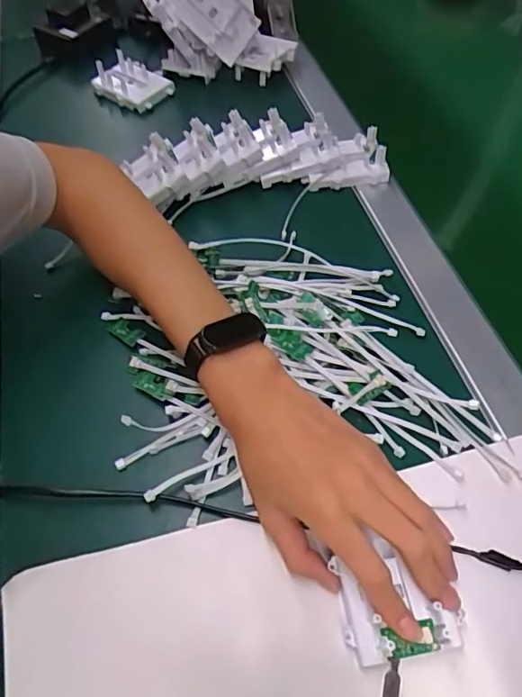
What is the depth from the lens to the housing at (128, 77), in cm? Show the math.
Opposite edges: (96, 61), (162, 100)
Actual span parallel to the image plane ≈ 9.0 cm
Span in the image = sqrt((162 - 96)^2 + (100 - 61)^2) = 77 px
Focal length ≈ 520 px
Distance = focal length * actual span / span in the image = 520 * 9.0 / 77 = 60.8 cm
